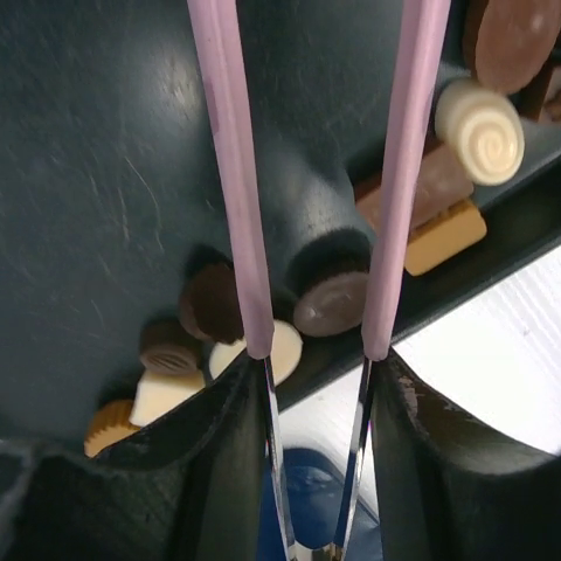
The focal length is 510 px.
Q: Pushed sideways the short way to the frame's border, which border does the dark tray located at (23, 215) hit, right or left?
A: left
Q: If a crop mistakenly cut the chocolate located at (512, 26) out of the photo, which half was kept, right or left?
A: left
